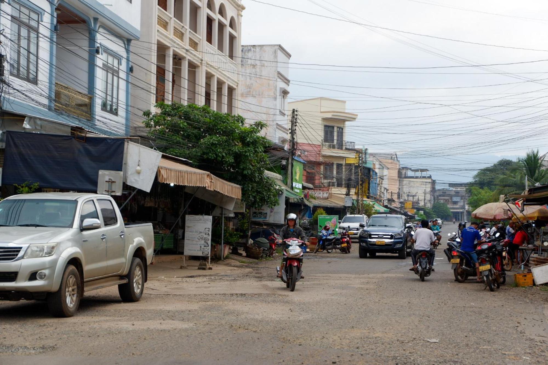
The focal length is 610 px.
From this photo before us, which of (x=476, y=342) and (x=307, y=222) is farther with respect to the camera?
(x=307, y=222)

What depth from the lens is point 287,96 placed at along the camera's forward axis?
51844 mm

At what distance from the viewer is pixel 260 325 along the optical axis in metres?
8.44

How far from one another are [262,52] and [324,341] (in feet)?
143

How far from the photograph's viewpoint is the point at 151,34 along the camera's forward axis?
25.7 m

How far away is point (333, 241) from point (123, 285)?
20719 mm

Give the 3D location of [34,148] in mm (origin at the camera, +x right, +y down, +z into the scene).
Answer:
(-5449, -773, 13945)

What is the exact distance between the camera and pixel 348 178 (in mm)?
66438

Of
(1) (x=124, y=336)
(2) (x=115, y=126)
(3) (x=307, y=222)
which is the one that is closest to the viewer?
(1) (x=124, y=336)

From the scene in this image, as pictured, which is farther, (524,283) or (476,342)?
(524,283)

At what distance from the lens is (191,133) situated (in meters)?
22.6

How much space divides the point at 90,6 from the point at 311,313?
1466 cm

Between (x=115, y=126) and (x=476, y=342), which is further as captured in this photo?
(x=115, y=126)

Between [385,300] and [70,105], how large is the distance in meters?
12.9

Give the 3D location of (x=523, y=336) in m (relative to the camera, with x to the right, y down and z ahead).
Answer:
(3.32, 2.05, 8.16)

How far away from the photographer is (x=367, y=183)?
7394cm

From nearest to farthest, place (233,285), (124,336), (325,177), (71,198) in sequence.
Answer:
(124,336) < (71,198) < (233,285) < (325,177)

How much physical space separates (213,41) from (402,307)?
24746 mm

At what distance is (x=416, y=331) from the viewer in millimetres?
8219

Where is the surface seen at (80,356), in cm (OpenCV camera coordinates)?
(-200, 180, 635)

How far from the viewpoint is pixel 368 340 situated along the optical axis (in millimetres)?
7512

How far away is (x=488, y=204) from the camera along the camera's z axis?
26.0 metres

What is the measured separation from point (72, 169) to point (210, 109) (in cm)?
984
